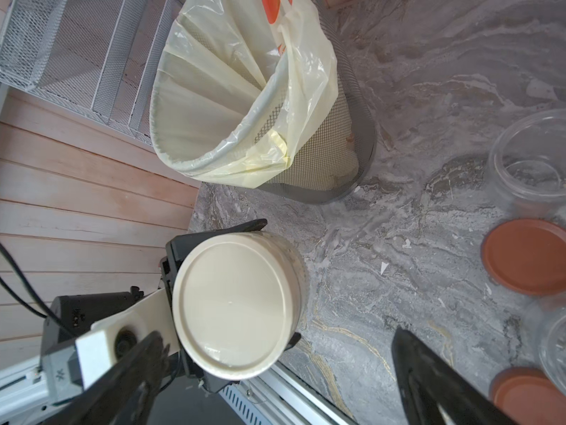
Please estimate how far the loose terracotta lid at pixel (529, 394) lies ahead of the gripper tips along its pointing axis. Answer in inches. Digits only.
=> 3.3
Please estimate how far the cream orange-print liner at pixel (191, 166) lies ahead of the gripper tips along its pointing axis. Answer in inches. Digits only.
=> 6.7
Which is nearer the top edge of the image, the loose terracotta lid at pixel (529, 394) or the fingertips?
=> the fingertips
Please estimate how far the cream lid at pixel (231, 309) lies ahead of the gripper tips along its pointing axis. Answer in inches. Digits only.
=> 1.6
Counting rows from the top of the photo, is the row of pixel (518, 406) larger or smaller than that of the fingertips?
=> larger
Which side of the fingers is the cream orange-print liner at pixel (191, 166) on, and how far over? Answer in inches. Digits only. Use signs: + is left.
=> +3.7
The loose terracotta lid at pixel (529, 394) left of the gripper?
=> no
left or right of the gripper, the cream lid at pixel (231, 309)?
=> left
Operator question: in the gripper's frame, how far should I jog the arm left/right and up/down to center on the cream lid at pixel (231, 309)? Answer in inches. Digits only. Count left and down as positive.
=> +1.2, +1.0
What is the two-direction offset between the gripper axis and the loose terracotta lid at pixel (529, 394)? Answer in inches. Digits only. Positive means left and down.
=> -10.4, +7.5
